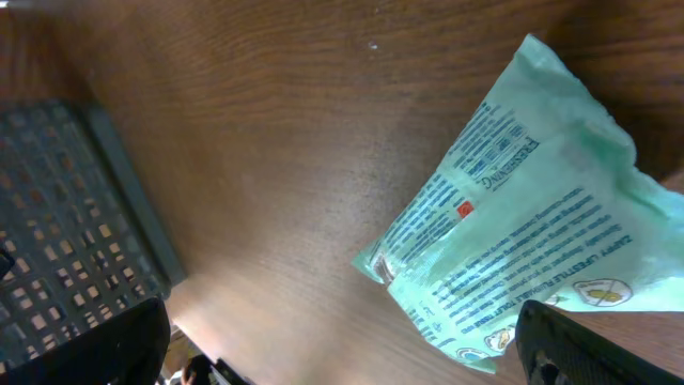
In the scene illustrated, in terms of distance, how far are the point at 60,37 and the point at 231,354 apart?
1.900 ft

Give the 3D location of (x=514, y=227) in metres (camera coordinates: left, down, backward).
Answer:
(-0.051, 0.010, -0.100)

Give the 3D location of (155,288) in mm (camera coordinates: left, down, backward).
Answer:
(292, 155, -549)

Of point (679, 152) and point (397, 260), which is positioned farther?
point (397, 260)

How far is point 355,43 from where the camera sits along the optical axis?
0.516ft

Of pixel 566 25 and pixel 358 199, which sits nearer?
pixel 566 25

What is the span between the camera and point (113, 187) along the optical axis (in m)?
0.514

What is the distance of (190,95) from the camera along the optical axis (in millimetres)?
296

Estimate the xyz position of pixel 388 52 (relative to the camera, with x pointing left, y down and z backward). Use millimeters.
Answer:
(-21, -59, -148)

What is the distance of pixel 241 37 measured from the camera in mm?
214

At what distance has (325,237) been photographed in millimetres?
241

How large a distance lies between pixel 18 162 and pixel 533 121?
0.575 m

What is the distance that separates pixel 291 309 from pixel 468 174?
10.65 inches

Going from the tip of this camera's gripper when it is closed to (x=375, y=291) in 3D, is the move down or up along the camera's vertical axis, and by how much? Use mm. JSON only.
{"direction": "down", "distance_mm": 31}

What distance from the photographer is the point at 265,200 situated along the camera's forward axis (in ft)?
0.917

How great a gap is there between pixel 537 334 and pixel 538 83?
69 millimetres

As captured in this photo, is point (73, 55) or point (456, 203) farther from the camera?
point (73, 55)

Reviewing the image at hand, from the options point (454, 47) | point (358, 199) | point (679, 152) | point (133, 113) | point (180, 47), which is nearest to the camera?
point (679, 152)

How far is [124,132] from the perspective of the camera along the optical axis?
0.493m

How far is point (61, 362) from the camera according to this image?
0.062 m

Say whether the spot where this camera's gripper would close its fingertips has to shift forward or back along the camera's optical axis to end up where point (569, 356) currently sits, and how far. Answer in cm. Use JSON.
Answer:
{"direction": "back", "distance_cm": 2.2}

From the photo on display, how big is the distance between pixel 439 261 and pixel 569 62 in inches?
2.95

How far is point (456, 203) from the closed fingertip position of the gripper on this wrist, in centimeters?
5.4

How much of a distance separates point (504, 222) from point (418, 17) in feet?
0.275

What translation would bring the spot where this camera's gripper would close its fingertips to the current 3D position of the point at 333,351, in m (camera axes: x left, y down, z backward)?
(0.004, 0.108, -0.214)

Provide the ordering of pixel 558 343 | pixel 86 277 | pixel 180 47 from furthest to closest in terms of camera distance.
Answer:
pixel 86 277 > pixel 180 47 > pixel 558 343

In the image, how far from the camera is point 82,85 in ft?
1.797
